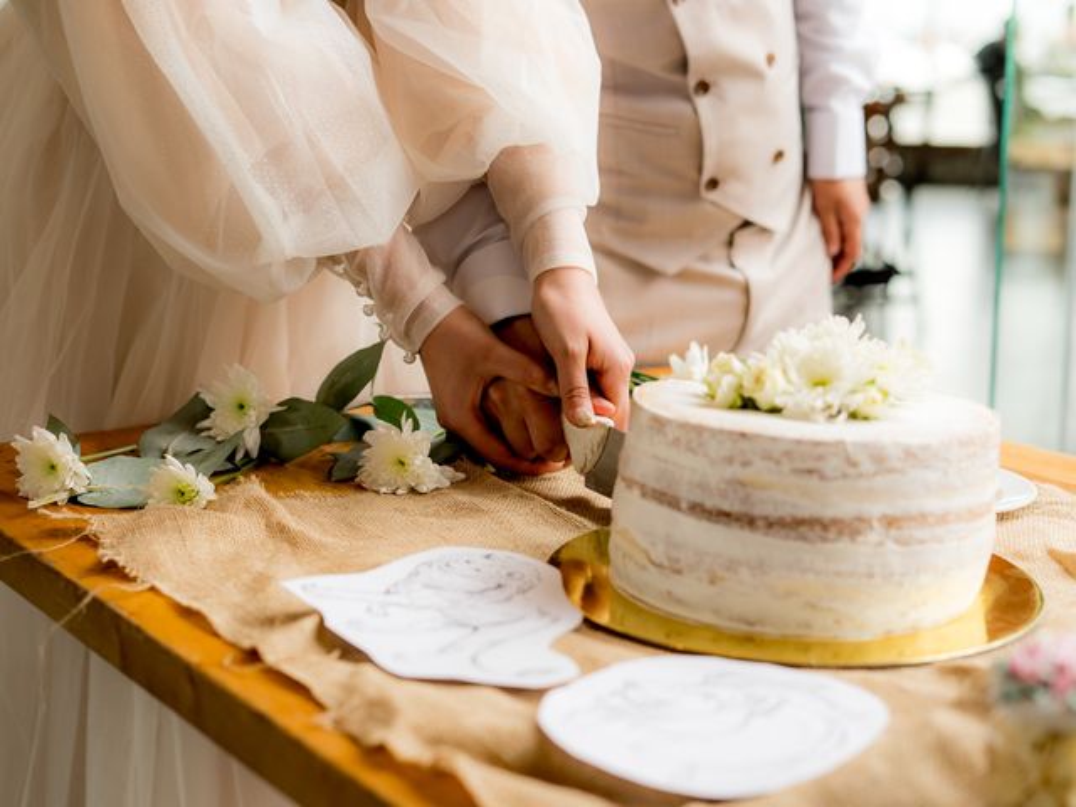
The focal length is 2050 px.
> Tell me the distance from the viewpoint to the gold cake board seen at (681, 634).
About 1081 millimeters.
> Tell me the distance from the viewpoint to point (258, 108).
About 1356 millimeters.
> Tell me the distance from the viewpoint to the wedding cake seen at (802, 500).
About 1047 millimeters.
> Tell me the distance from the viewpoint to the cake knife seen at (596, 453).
About 1334 millimeters.
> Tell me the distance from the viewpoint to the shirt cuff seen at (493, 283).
About 1463 millimeters.
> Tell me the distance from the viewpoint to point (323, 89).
About 1392 millimeters.
